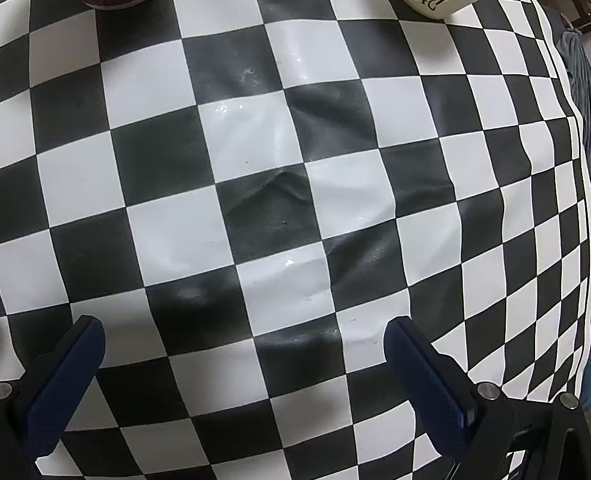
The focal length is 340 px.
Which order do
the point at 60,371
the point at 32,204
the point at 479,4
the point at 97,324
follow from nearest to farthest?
the point at 60,371, the point at 97,324, the point at 32,204, the point at 479,4

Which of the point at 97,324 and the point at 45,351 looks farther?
the point at 45,351

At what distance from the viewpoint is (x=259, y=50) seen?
155 mm

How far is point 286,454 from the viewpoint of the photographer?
0.582 ft

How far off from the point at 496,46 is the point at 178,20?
23.5 cm

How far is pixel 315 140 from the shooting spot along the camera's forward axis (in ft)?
0.543

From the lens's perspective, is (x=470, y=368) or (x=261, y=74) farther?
(x=470, y=368)

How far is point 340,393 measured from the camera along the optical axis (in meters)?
0.181

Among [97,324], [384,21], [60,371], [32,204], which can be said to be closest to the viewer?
[60,371]

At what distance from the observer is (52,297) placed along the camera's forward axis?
13.8cm

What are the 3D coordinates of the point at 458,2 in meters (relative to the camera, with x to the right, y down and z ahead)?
(0.111, -0.146, 0.155)

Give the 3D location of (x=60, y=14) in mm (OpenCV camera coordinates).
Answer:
(-129, -130, 123)

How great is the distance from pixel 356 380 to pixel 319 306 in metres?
0.054

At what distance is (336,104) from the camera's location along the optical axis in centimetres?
16.7

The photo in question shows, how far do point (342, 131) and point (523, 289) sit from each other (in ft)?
0.619

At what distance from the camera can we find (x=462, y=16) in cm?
18.9

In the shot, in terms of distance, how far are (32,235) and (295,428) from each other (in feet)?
0.596

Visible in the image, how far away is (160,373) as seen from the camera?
6.10 inches

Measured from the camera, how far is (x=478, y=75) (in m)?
0.193

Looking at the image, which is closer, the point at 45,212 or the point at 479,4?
the point at 45,212

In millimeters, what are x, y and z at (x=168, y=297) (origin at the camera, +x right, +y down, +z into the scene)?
(-61, 29, 153)

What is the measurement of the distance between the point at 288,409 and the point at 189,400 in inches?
2.19

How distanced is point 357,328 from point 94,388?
14.9 centimetres
